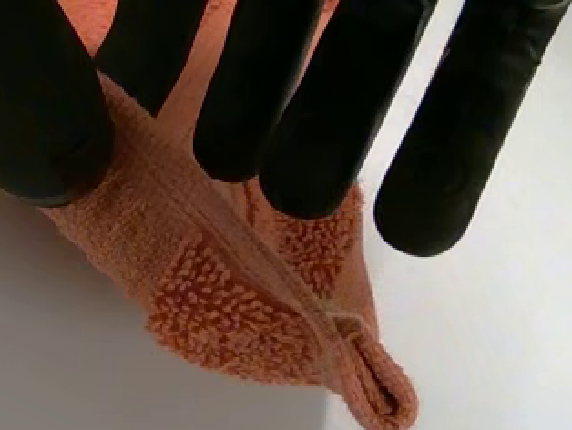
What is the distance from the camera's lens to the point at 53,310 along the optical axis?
15.3 cm

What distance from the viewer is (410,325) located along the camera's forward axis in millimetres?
219

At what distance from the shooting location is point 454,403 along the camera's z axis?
0.686ft

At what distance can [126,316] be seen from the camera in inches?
6.40

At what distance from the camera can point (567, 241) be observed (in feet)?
1.016

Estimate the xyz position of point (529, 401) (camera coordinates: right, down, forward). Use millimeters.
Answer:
(74, 58, 228)

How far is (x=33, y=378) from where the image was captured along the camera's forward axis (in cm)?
14.2

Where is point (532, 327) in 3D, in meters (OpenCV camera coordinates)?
(0.083, 0.038, 0.255)

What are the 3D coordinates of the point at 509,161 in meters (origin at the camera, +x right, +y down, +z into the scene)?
(0.096, -0.023, 0.327)

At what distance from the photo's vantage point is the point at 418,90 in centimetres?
32.4

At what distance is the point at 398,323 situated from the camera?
8.51 inches

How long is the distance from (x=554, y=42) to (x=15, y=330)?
1.447 feet

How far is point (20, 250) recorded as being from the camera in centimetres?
15.6

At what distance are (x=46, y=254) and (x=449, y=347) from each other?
0.125 meters

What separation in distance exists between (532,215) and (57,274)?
0.212 m
